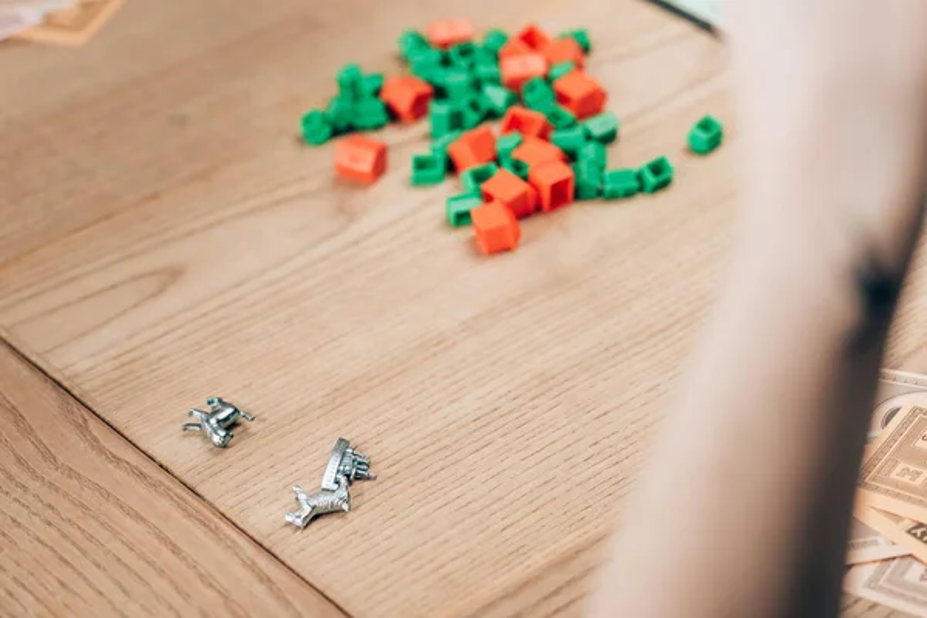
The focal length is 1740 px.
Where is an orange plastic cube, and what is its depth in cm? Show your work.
Location: (538, 152)
Endpoints: (513, 150), (566, 155)
Apparent size = sqrt((566 - 513)^2 + (155 - 150)^2) = 53 px
Real size: about 1.8 cm
Depth = focal length * real size / apparent size = 1740 * 1.8 / 53 = 59.1 cm
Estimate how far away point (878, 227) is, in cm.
34.2
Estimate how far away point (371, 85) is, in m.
0.632
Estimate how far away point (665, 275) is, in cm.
55.0
